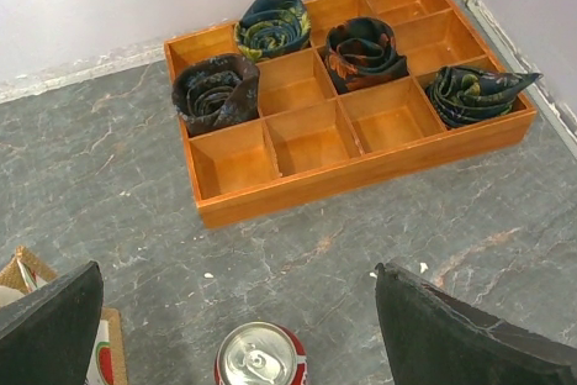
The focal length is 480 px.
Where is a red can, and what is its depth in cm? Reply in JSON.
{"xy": [260, 374], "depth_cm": 31.6}
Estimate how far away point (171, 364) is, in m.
0.45
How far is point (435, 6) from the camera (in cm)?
59.1
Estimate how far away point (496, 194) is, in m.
0.48
